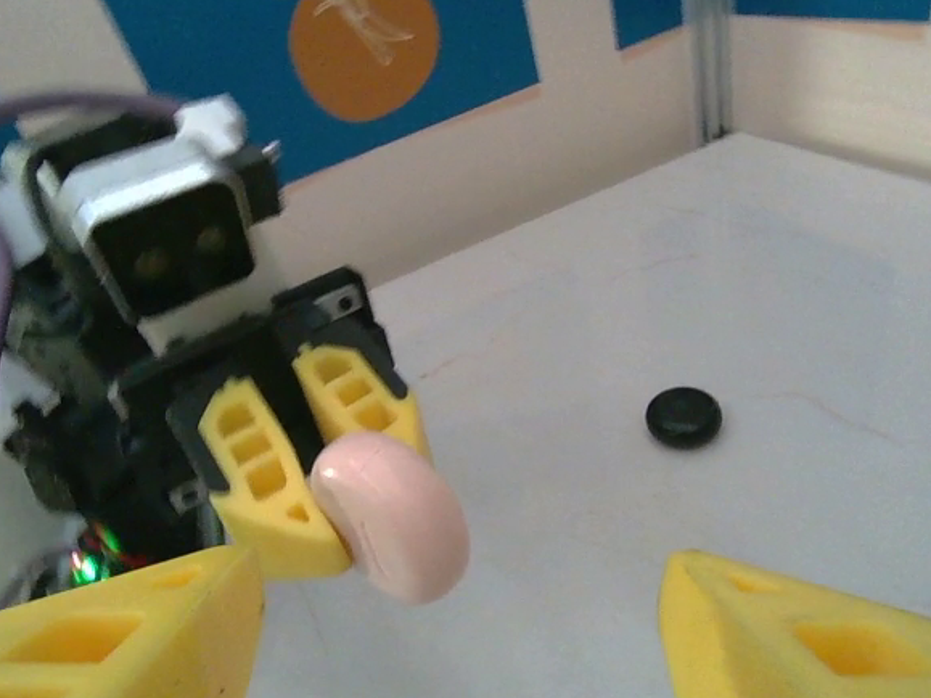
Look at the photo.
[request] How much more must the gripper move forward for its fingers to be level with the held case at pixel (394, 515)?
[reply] 0.045 m
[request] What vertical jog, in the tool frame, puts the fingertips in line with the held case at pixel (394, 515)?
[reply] down 0.027 m
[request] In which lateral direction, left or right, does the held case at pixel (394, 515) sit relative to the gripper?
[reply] left
